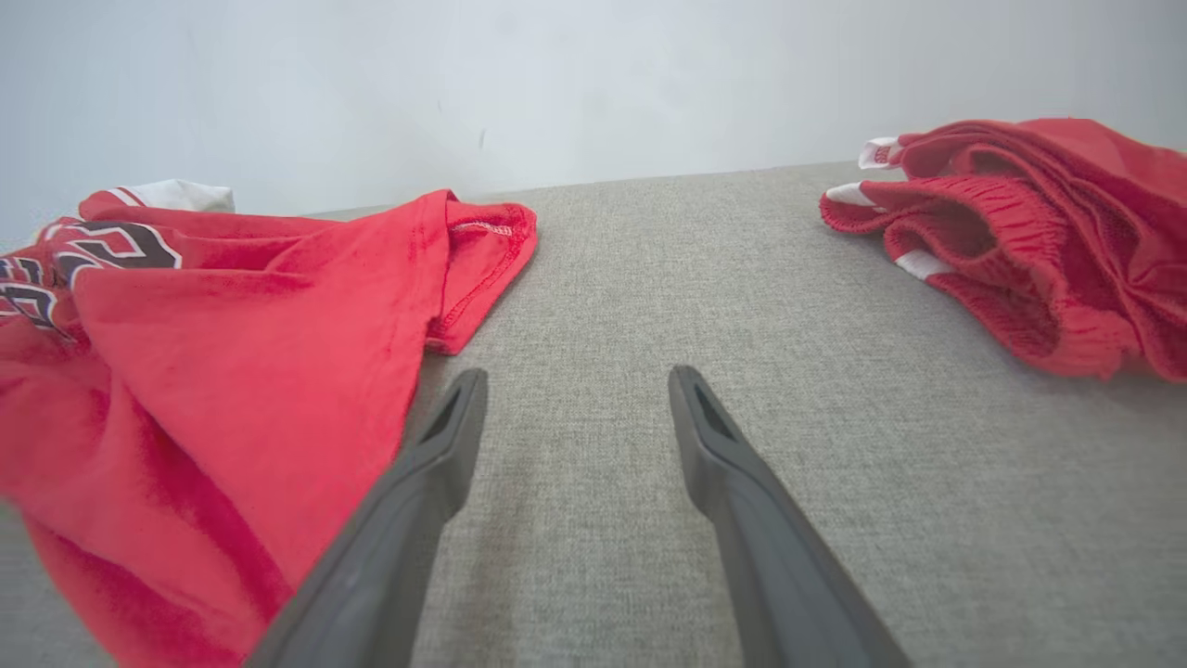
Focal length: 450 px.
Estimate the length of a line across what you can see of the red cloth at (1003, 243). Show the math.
True span ≈ 7.8 cm
Edges: (1003, 122), (1003, 344)
Span in the image = 344 - 122 = 222 px
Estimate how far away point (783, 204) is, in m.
0.260
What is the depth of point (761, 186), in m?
0.291
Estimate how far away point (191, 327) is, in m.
0.174
